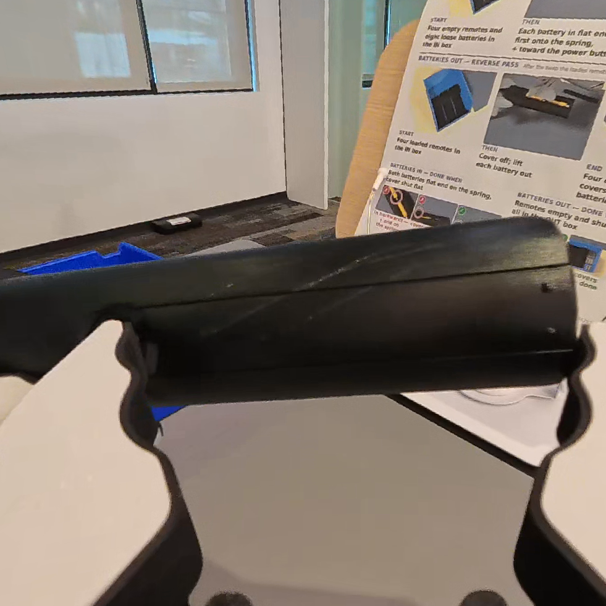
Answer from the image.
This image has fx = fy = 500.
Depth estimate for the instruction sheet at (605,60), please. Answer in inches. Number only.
13.6
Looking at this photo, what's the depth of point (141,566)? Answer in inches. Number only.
2.6
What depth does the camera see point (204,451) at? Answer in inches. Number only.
17.8
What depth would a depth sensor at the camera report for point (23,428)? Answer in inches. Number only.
3.6
